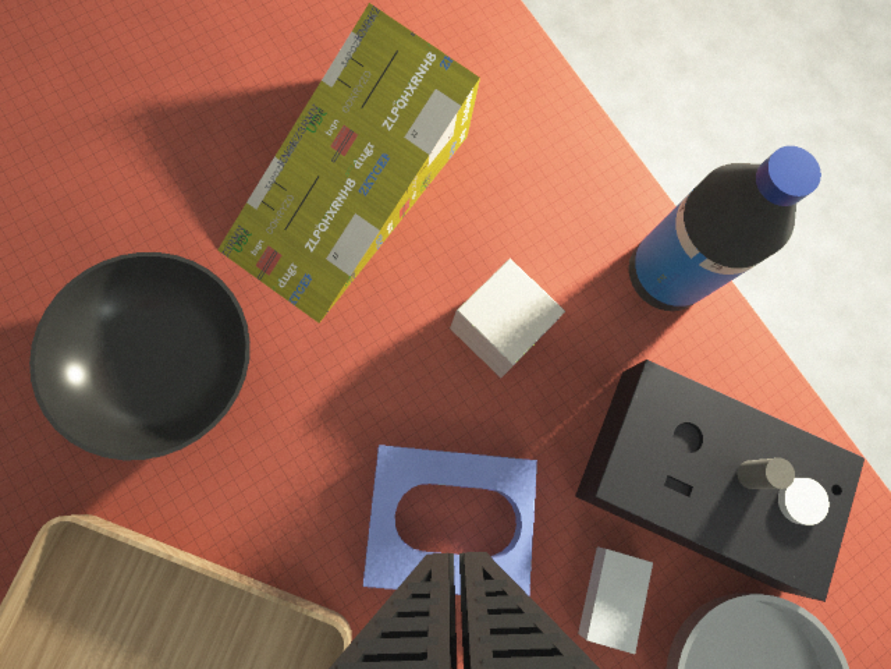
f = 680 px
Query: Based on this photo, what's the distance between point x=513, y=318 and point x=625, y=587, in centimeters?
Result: 19.7
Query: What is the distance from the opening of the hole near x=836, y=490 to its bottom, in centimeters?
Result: 0.9
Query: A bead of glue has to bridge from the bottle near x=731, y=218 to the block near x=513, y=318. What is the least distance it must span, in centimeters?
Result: 7.7
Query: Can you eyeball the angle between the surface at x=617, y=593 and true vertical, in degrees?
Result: 90
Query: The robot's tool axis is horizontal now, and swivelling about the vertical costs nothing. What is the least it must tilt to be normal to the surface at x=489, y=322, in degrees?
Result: 90
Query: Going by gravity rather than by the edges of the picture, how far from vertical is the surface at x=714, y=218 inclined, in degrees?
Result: 29
